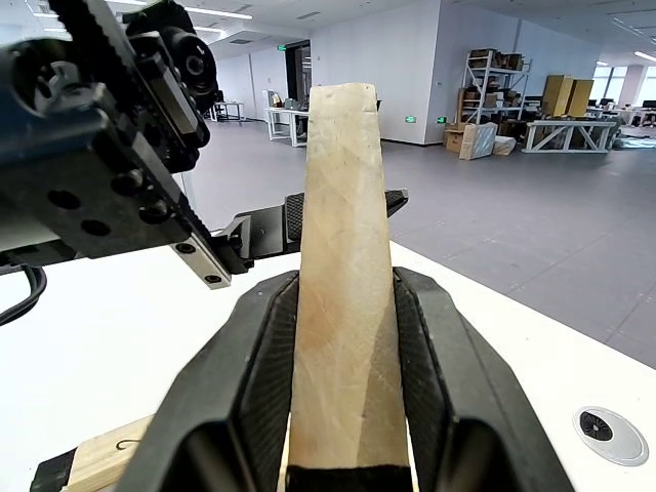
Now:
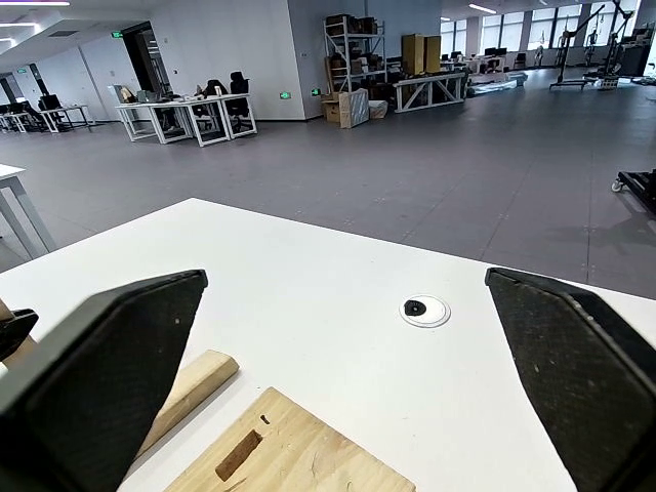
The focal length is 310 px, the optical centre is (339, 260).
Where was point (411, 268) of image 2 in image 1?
[584, 364]
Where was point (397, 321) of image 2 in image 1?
[575, 439]
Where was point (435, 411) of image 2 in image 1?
out of view
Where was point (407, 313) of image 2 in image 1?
[584, 430]
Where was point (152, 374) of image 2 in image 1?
on the gripper
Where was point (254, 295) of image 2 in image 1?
hidden
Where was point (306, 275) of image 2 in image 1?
hidden
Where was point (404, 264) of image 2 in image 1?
[574, 357]
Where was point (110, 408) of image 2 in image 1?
on the gripper
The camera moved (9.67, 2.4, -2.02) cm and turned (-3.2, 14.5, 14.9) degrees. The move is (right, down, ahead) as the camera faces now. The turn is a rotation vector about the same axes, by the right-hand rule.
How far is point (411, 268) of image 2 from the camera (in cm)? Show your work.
In image 1: (584, 364)
Lens distortion: small
Without the rotation = (584, 364) rotated by (3.2, -14.5, -14.9) degrees = (487, 285)
Disparity in x = 487 - 411 = 76 px
Pixels from centre = 487 - 339 = 148 px
Depth = (focal length × move right - pixels from centre × move ahead) / disparity = (310 × 9.67 - 148 × (-2.02)) / 76 = (2997.7 - (-298.96)) / 76 = 3296.66 / 76 = 43.4 cm
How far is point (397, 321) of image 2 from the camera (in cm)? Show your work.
In image 1: (575, 439)
Lens distortion: small
Without the rotation = (575, 439) rotated by (3.2, -14.5, -14.9) degrees = (494, 347)
Disparity in x = 494 - 397 = 97 px
Pixels from centre = 494 - 339 = 155 px
Depth = (focal length × move right - pixels from centre × move ahead) / disparity = (310 × 9.67 - 155 × (-2.02)) / 97 = (2997.7 - (-313.1)) / 97 = 3310.8 / 97 = 34.1 cm
